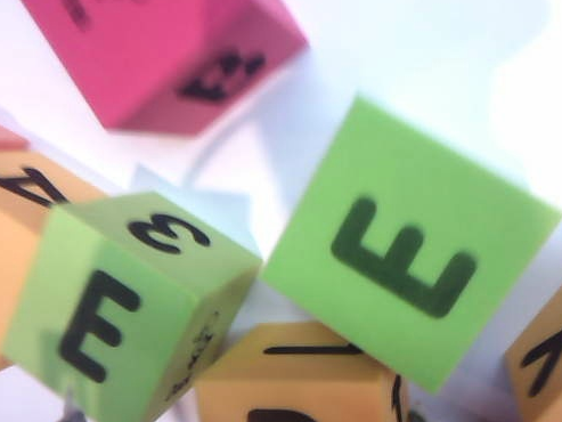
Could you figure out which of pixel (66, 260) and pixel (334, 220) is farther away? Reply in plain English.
It's pixel (66, 260).
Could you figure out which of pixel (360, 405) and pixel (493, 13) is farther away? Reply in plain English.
It's pixel (493, 13).
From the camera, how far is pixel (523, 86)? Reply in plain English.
It's about 15.0 centimeters away.
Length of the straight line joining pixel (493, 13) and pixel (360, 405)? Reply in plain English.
Just about 11.4 centimeters.
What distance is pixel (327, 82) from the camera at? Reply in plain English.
It's roughly 16.6 centimeters from the lens.
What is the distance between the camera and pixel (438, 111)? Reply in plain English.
Estimated at 15.8 centimeters.
